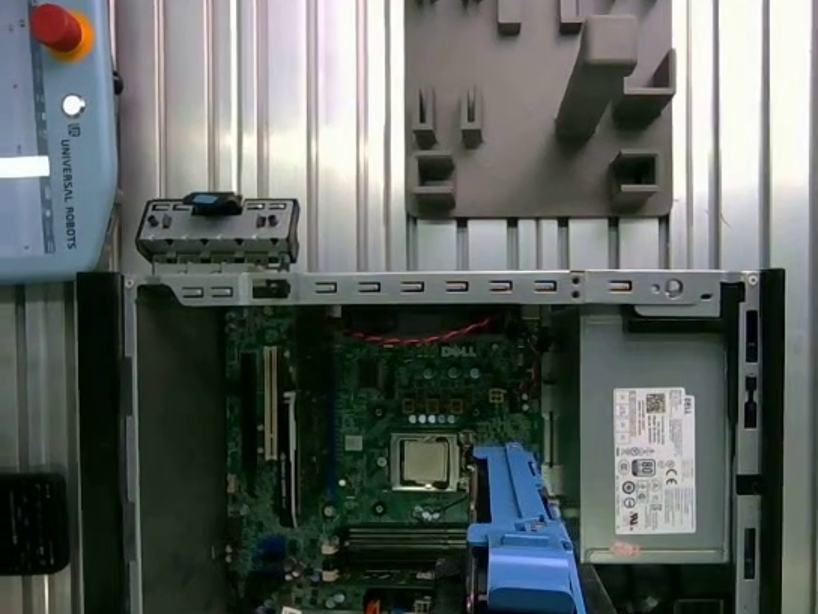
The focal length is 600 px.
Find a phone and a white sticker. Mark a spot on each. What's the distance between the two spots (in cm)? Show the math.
Phone: pixel (35, 521), depth ~ 46.4 cm
White sticker: pixel (653, 417), depth ~ 31.2 cm
Gap in the image plane ~ 45.3 cm
Depth gap = 46.4 - 31.2 = 15.2 cm
Distance = sqrt(gap in the image plane**2 + depth gap**2) = sqrt(45.3**2 + 15.2**2) = 47.8 cm
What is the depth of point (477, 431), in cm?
45.3
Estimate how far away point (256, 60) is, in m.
0.467
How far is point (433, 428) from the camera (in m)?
0.453
